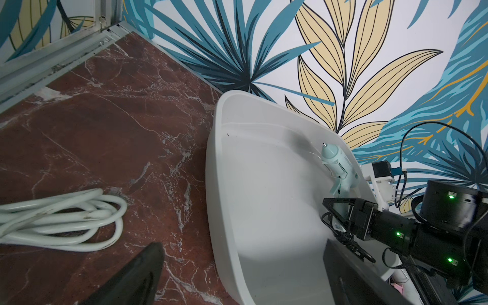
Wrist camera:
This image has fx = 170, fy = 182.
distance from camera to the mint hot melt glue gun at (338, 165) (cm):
39.6
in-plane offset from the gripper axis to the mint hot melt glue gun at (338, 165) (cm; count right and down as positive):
(22.1, 11.7)
